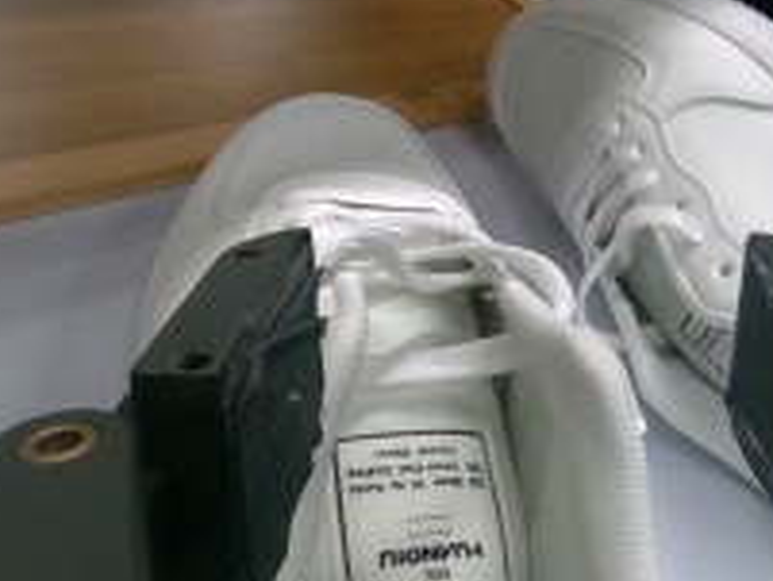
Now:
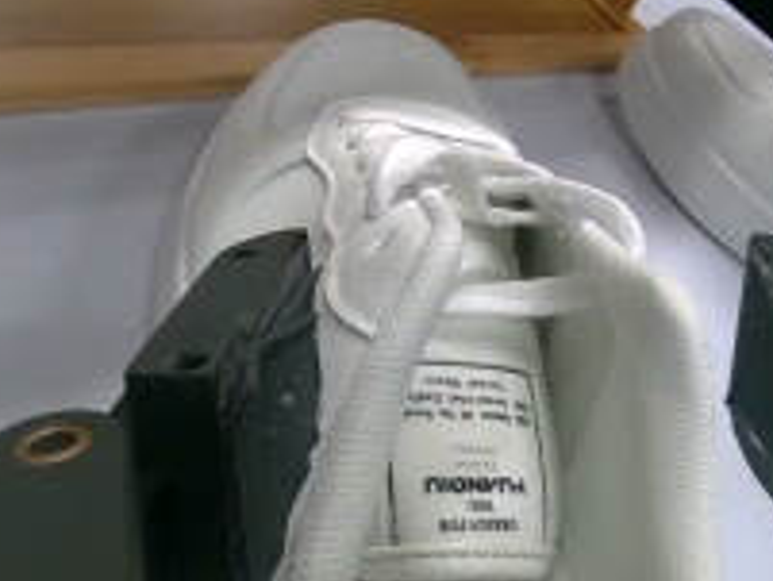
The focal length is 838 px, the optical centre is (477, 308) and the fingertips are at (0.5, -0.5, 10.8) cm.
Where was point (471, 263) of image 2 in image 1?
[413, 330]
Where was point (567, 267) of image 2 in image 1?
[502, 326]
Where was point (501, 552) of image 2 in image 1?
out of view
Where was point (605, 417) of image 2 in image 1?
[555, 470]
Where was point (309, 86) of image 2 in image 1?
[254, 170]
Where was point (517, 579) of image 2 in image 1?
out of view
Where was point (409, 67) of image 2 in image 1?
[353, 137]
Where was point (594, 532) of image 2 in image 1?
out of view
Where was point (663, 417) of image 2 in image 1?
[593, 473]
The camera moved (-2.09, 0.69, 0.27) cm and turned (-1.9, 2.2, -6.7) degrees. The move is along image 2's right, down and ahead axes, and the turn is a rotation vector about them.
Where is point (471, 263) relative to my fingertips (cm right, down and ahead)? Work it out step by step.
In image 1: (413, 330)
Lens distortion: small
Without the rotation = (413, 330) rotated by (1.9, -2.2, 6.7) degrees = (380, 293)
Parallax in x = 380 - 471 = -91 px
Pixels from centre = 380 - 477 = -97 px
Depth = (focal length * move right - pixels from centre * move ahead) / parallax = (838 * (-2.09) - (-97) * 0.27) / (-91) = (-1751.42 - (-26.19)) / (-91) = -1725.23 / (-91) = 19.0 cm
Right of the camera = (x - centre x) * depth / focal length = (471 - 477) * 19.0 / 838 = -0.1 cm
Down from the camera = (y - centre y) * depth / focal length = (263 - 308) * 19.0 / 838 = -1.0 cm
Offset = (right, down, depth) - fingertips = (-0.1, -1.0, 19.0) - (0.5, -0.5, 10.8) = (-0.6, -0.5, 8.2) cm
Is that point where the fingertips would close? no
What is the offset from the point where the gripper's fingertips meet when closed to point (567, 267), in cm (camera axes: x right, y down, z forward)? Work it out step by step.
In image 1: (502, 326)
Lens distortion: small
Without the rotation = (502, 326) rotated by (1.9, -2.2, 6.7) degrees = (469, 299)
Parallax in x = 469 - 567 = -98 px
Pixels from centre = 469 - 477 = -8 px
Depth = (focal length * move right - pixels from centre * move ahead) / parallax = (838 * (-2.09) - (-8) * 0.27) / (-98) = (-1751.42 - (-2.16)) / (-98) = -1749.26 / (-98) = 17.8 cm
Right of the camera = (x - centre x) * depth / focal length = (567 - 477) * 17.8 / 838 = 1.9 cm
Down from the camera = (y - centre y) * depth / focal length = (267 - 308) * 17.8 / 838 = -0.9 cm
Offset = (right, down, depth) - fingertips = (1.9, -0.9, 17.8) - (0.5, -0.5, 10.8) = (1.4, -0.4, 7.0) cm
Is that point where the fingertips would close? no
